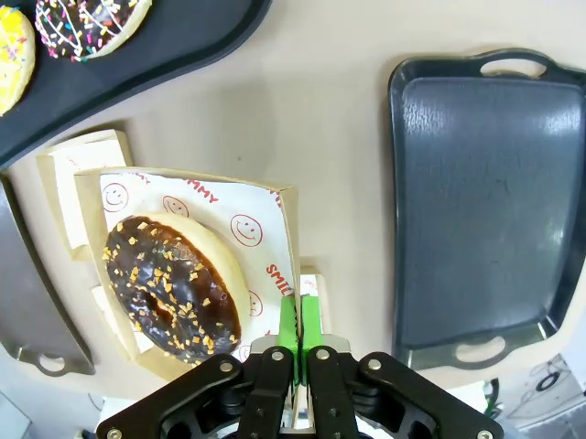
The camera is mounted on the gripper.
Query: Do you think the chocolate donut at pixel 175,288 or the spot at 12,258 is closer to the camera?
Result: The chocolate donut at pixel 175,288.
Query: What distance separates the spot at 313,281 from the camera (centimetres)?
Result: Approximately 37.7 cm.
Query: Estimate the distance from the camera to the cardboard box at pixel 291,238. (in centimetres)
Result: Approximately 13.6 cm.
Query: Estimate the camera's range to the spot at 361,113. (in centimetres)
Result: Approximately 29.8 cm.
Query: From the cardboard box at pixel 291,238, how far is the chocolate donut at pixel 175,288 (centimetres)?
Result: Approximately 5.5 cm.
Query: The spot at 500,123 and the spot at 218,365: which of them is farther from the lens?
Result: The spot at 500,123.
Query: Say whether the spot at 39,150 is located less than 70 cm from the camera that shot this. Yes or no?
Result: Yes.
